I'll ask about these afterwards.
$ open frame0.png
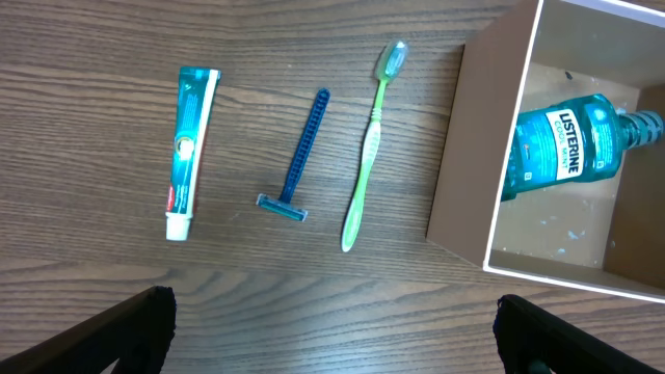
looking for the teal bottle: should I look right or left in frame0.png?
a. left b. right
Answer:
b.
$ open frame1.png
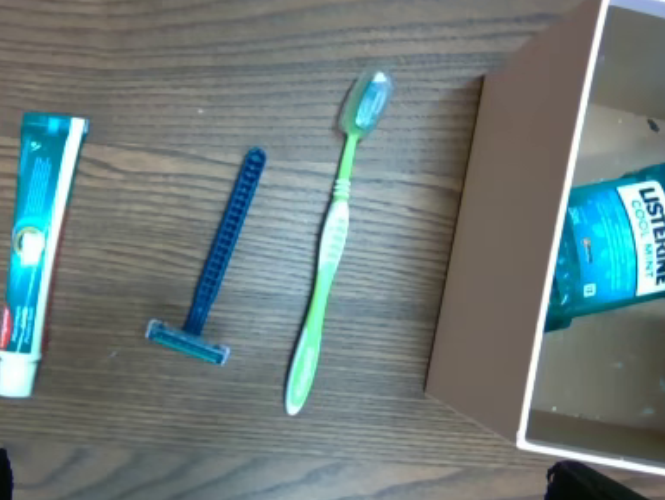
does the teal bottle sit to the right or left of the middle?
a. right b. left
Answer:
a.
